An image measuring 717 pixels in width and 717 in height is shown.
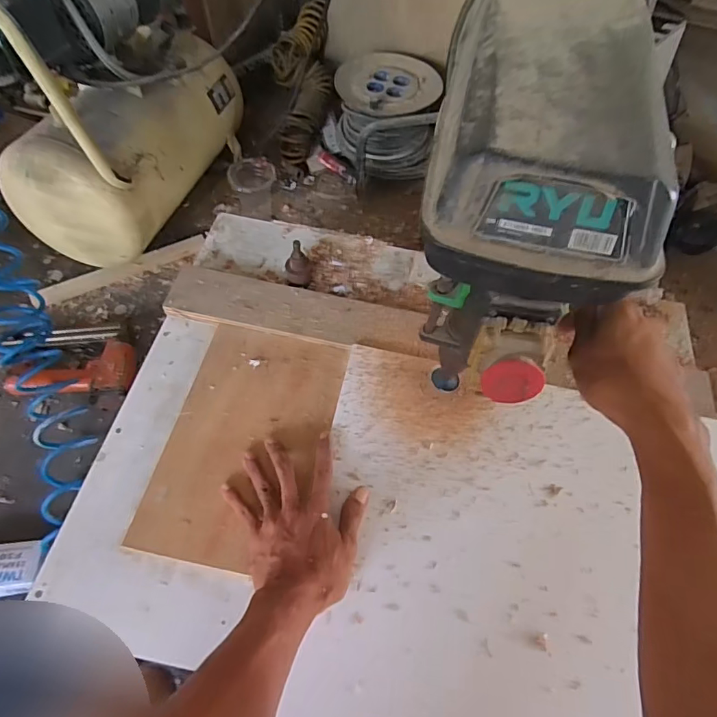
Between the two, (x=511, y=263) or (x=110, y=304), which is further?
(x=110, y=304)

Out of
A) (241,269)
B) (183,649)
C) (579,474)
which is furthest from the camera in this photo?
(241,269)

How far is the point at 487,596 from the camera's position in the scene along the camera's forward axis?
0.466 metres

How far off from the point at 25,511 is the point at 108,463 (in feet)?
1.108

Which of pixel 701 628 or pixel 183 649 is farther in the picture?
pixel 183 649

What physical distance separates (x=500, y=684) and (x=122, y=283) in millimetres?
874

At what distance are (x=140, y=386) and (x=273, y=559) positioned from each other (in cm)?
27.6

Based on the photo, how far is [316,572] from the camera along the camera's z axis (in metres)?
0.438

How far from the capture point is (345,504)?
19.39 inches

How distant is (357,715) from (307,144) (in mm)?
1022

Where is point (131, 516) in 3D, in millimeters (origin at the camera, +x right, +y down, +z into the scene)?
(-238, 166, 517)

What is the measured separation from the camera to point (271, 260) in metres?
0.689

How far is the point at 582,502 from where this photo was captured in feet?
1.698

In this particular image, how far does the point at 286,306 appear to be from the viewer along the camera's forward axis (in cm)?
63.4

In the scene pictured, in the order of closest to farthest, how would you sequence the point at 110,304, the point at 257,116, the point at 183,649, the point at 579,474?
the point at 183,649, the point at 579,474, the point at 110,304, the point at 257,116

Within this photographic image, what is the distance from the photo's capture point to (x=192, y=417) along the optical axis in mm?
562

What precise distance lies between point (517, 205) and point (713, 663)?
262 mm

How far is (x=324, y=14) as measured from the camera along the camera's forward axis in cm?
105.7

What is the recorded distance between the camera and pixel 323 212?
1.050m

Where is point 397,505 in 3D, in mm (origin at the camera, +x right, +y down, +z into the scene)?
(42, 154, 506)

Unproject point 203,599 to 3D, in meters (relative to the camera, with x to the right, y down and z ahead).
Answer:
(-0.152, 0.237, 0.482)

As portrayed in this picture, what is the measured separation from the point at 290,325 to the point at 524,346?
367mm

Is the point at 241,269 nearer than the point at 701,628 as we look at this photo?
No
